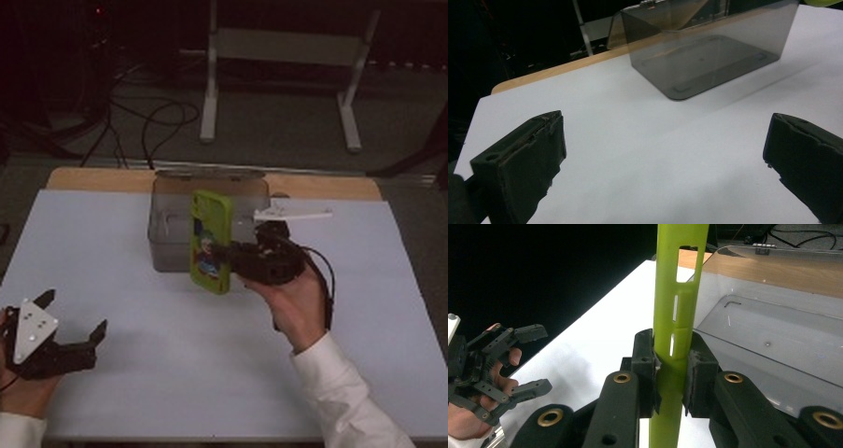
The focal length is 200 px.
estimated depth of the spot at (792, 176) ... 0.075m
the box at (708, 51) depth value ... 0.258m
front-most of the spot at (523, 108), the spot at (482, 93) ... the spot at (523, 108)
